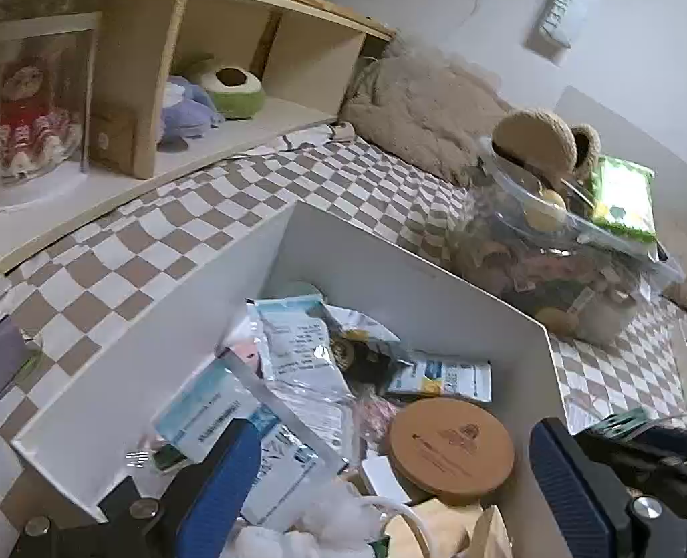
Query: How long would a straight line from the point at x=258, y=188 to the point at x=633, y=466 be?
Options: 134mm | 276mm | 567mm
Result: 567mm
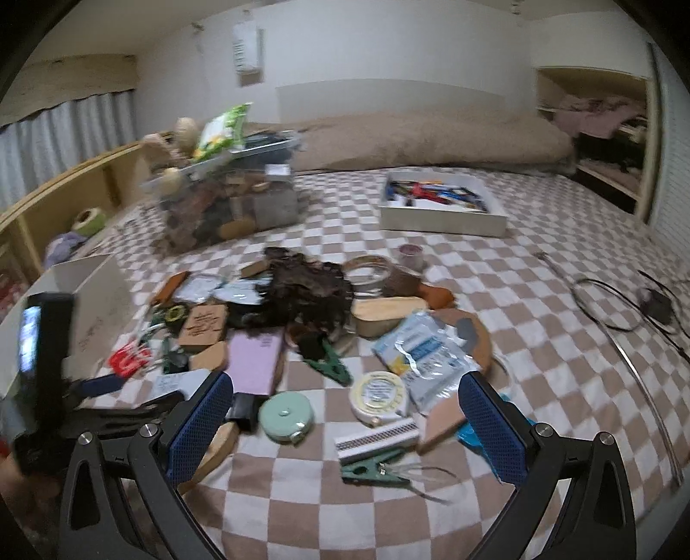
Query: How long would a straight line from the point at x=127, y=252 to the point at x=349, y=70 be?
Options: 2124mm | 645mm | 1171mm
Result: 1171mm
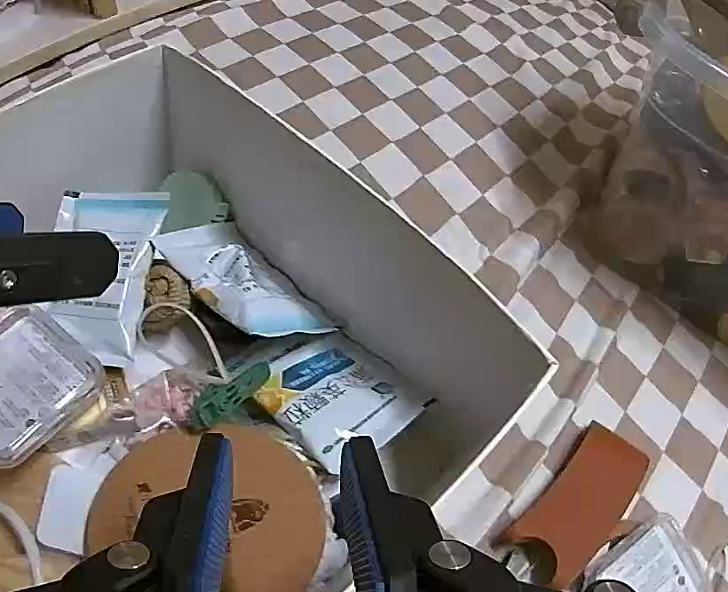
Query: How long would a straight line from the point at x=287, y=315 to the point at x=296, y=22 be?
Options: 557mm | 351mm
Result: 351mm
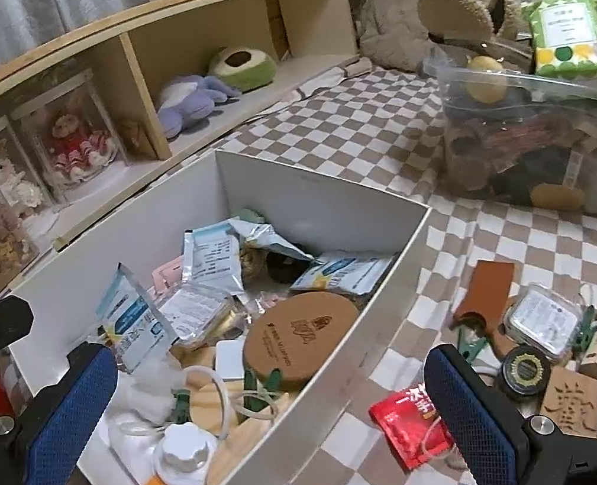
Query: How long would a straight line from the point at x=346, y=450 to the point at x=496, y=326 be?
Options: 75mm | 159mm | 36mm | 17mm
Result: 159mm
